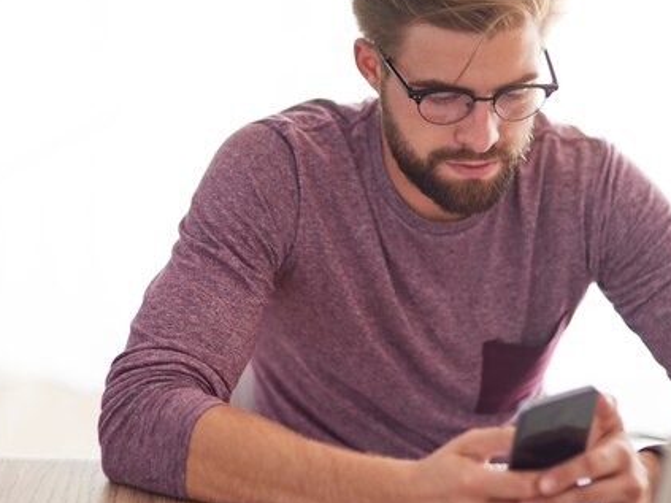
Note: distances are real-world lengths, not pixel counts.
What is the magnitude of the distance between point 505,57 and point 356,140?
0.90 feet

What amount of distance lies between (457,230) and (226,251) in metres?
0.35

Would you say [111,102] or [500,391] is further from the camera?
[111,102]

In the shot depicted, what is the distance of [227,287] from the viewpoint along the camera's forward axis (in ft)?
4.60

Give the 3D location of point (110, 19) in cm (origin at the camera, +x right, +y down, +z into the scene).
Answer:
(-57, -58, 299)

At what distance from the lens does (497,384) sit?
5.38ft

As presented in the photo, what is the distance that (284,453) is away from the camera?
1.17 meters

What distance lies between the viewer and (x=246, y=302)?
1.42 metres

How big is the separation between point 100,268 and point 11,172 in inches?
13.1

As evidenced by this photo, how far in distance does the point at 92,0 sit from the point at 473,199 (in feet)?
5.68

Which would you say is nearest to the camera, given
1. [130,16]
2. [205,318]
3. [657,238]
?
[205,318]

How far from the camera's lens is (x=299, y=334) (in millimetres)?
1637

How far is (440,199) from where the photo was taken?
155 cm

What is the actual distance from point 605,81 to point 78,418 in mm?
1659

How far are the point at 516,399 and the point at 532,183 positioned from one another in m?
0.31

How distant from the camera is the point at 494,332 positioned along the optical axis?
1.62 metres

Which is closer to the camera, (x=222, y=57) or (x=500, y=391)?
(x=500, y=391)

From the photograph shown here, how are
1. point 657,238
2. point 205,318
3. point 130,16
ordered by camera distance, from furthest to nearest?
point 130,16 > point 657,238 > point 205,318

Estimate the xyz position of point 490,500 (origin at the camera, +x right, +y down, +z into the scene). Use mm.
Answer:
(140, 224, 1047)

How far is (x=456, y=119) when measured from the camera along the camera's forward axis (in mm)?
1500

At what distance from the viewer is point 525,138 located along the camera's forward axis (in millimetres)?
1543

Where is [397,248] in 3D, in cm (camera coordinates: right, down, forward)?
(8, 0, 161)

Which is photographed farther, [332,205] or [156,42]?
[156,42]
